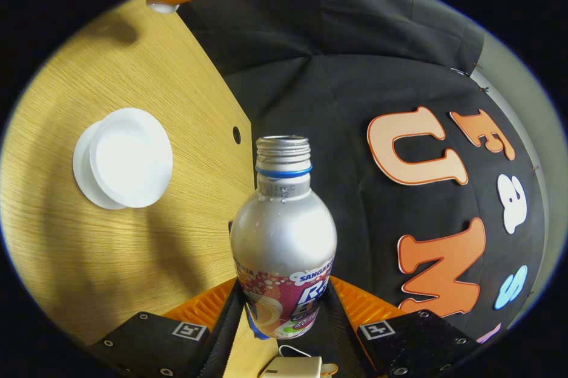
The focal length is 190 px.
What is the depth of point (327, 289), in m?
0.123
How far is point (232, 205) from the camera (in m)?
0.479
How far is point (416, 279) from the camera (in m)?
0.386
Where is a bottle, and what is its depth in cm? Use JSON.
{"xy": [283, 229], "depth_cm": 9.0}
